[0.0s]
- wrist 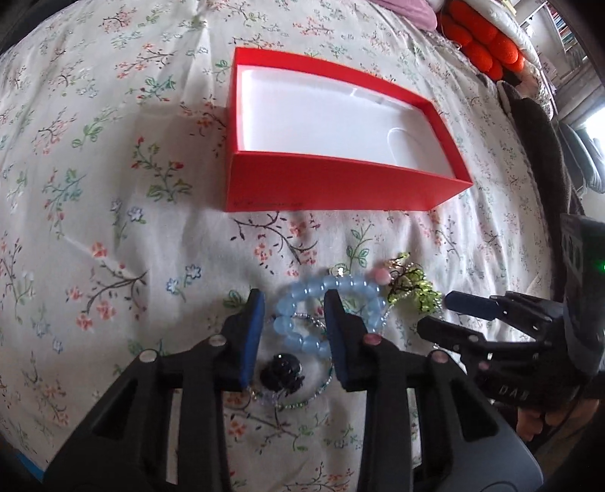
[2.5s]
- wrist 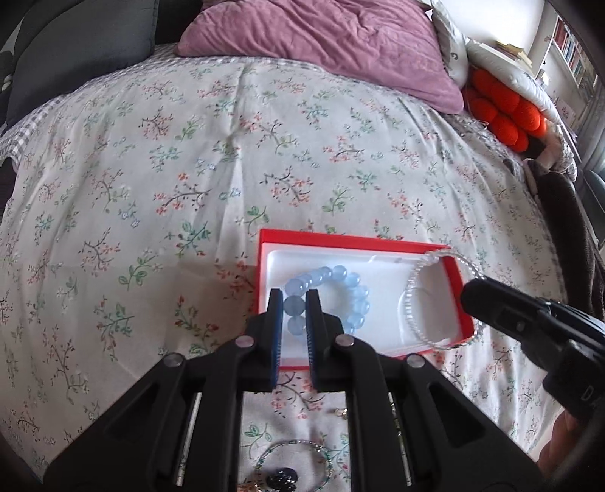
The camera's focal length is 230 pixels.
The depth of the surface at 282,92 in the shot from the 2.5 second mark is 303 millimeters.
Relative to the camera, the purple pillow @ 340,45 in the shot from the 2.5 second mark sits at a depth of 405 millimeters.
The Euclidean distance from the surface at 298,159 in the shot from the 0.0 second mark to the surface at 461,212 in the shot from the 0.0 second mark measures 216 millimeters.
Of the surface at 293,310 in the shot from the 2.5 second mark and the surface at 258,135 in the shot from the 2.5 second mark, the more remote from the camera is the surface at 258,135 in the shot from the 2.5 second mark.
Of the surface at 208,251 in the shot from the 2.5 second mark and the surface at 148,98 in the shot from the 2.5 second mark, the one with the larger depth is the surface at 148,98 in the shot from the 2.5 second mark.
